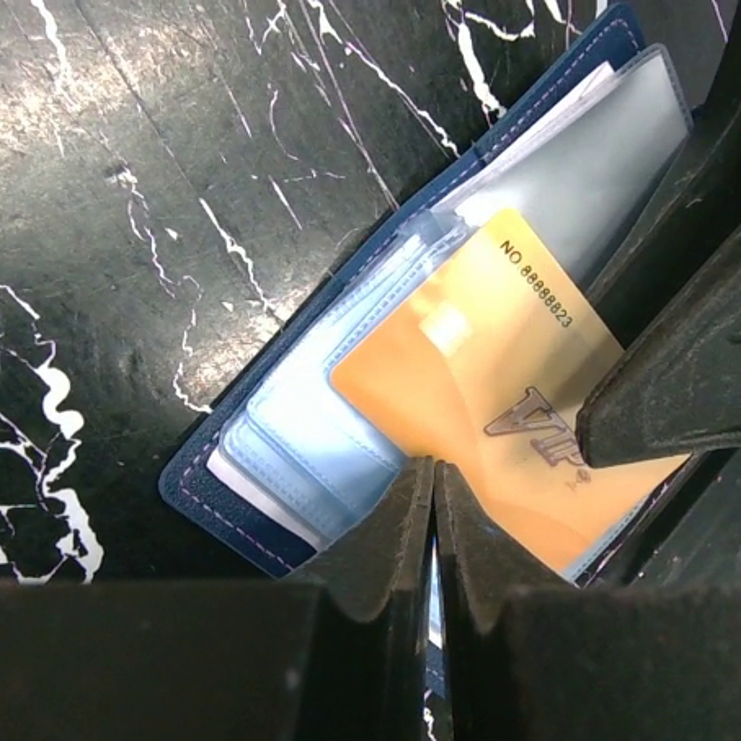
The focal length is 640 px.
### How much do the fingers need to go left or right to get in line with the yellow credit card located at 475,376 (mm)? Format: JSON Positive means right.
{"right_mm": 10}

### How far should I advance the hand so its fingertips are level with the card holder located at 612,41 (mm)? Format: JSON
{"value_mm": 107}

### Where is the card holder located at 612,41 left-right relative to the gripper fingers, and how far (mm)? Format: JSON Positive means right.
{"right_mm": 50}

